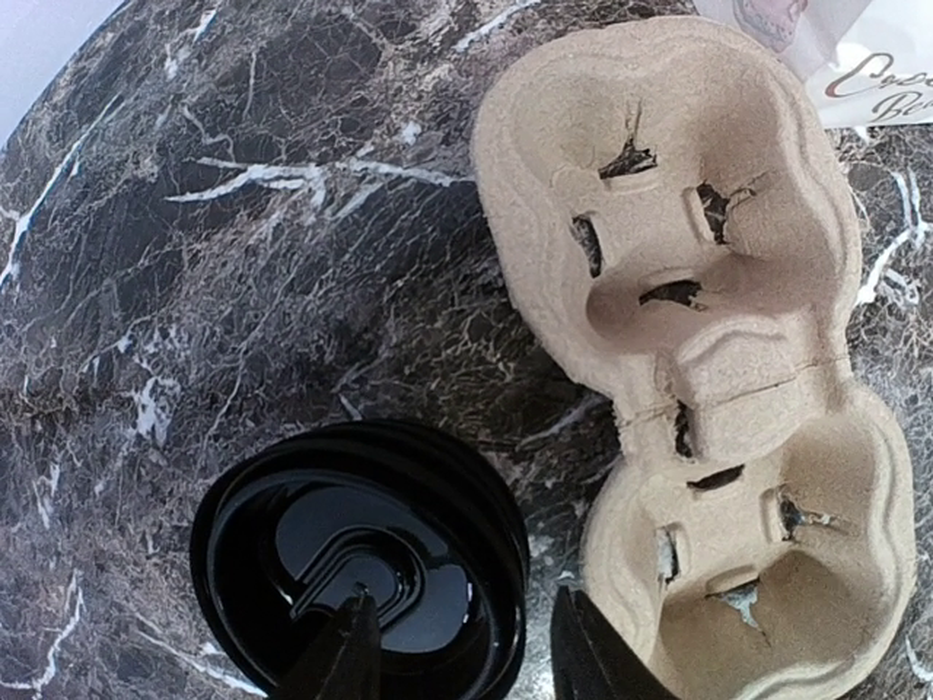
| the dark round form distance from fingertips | 6.3 centimetres |
